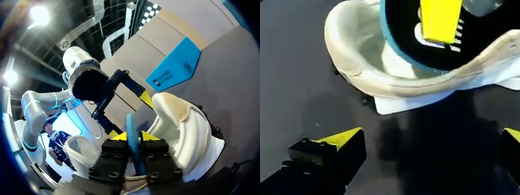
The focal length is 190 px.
the shoe near (509, 55) distance from viewpoint (cm): 9.9
relative depth pixel (390, 136) wrt pixel (288, 168) (cm): 14.4
est. distance pixel (379, 160) to pixel (288, 168) (cm): 15.2
pixel (442, 42) depth from viewpoint (cm): 10.3
pixel (370, 65) depth (cm): 12.5
pixel (379, 160) depth from viewpoint (cm): 20.9
